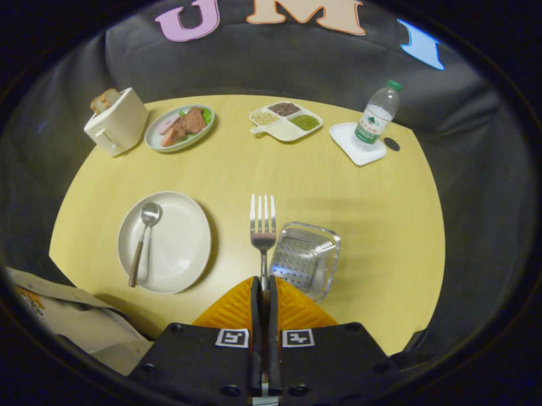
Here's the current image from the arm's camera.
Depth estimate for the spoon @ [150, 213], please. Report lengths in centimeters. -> 31.7cm
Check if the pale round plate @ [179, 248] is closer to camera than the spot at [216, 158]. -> Yes
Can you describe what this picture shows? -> A gripper holds a fork over a yellow table set with a toaster, plates of food, a divided dish, a bottle, a spoon on a plate and a clear container.
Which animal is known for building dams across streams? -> Beavers are known for building dams across streams.
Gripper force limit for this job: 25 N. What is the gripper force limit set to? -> 25 N
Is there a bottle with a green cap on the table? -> Yes, there is.
